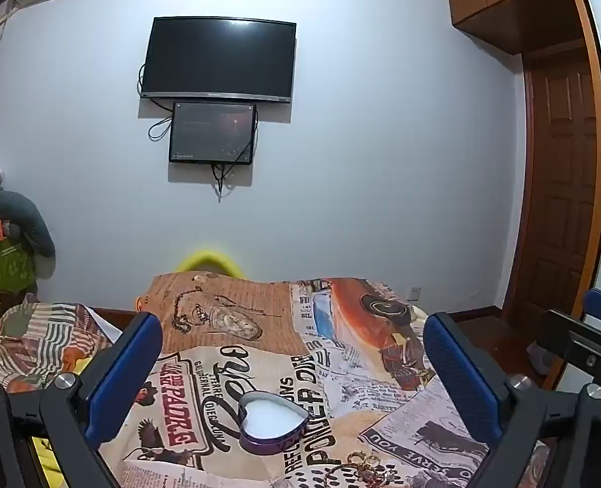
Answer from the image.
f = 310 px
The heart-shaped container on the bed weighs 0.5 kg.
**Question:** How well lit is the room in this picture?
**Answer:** The room is evenly and fairly brightly lit, so most things are easy to see.

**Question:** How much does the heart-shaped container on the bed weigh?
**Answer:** The heart-shaped container weighs 0.5 kg.

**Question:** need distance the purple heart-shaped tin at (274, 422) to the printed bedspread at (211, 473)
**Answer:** 0.12 metres.

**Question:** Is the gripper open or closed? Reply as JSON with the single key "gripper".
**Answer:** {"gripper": "open"}

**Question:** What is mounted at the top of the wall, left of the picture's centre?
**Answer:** A flat-screen television

